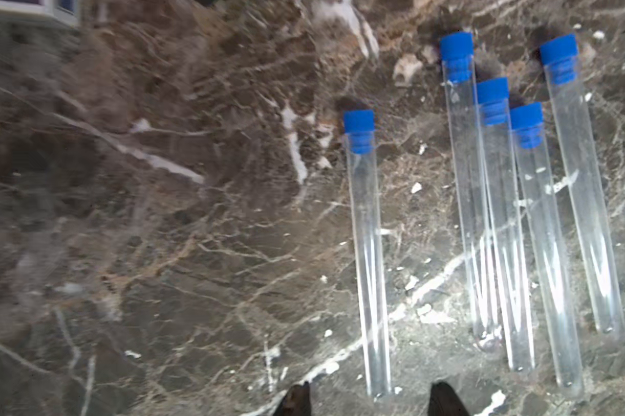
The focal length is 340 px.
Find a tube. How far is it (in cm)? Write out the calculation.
Location: (360, 119)
Opposite edges: (358, 110), (377, 397)
Size in the image = sqrt((377 - 358)^2 + (397 - 110)^2) = 288 px
True size: about 15.6 cm
Distance = focal length * true size / size in the image = 340 * 15.6 / 288 = 18.4 cm
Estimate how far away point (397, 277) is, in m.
0.195
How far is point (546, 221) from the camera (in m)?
0.189
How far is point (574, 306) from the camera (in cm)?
19.8
